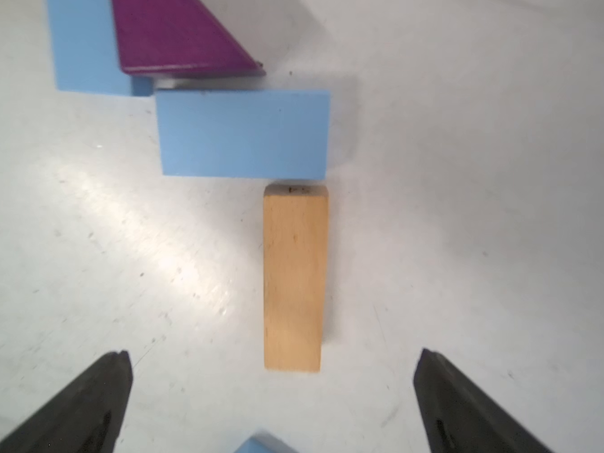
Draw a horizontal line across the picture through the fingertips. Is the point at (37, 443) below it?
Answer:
yes
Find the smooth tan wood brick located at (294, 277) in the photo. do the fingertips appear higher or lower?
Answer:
lower
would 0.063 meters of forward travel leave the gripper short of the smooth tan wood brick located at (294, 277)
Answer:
no
